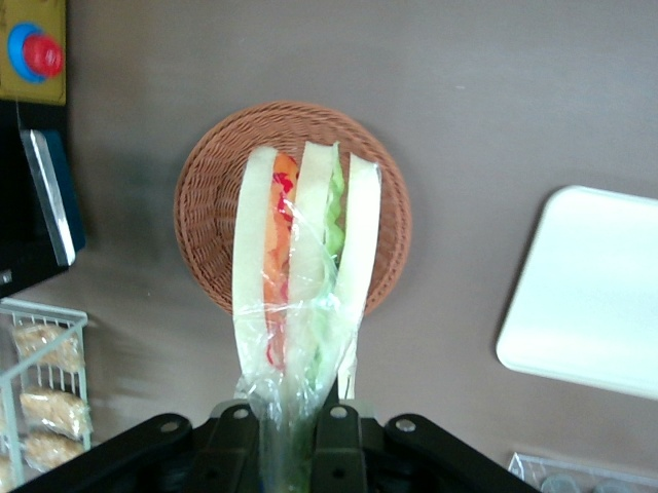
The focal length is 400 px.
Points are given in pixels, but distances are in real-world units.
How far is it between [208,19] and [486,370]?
1.958 feet

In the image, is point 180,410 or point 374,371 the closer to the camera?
point 374,371

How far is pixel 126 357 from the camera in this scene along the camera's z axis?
2.106 ft

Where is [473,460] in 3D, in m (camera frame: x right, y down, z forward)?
(0.034, 0.050, 0.094)

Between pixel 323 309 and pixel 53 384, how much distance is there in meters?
0.72

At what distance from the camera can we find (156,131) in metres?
0.52

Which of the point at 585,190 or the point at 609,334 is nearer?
the point at 585,190

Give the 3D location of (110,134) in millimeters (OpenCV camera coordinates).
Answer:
(-294, -157, 527)

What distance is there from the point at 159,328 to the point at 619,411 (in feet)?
2.29

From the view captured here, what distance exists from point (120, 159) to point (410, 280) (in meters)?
0.43

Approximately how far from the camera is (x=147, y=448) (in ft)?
0.32

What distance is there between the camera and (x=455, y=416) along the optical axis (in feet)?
2.02

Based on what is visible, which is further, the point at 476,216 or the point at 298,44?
the point at 476,216

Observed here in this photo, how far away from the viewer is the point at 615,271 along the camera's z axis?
51.4 centimetres

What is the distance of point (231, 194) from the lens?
52.5cm

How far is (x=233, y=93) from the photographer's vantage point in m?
0.50

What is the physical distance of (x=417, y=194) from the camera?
512mm
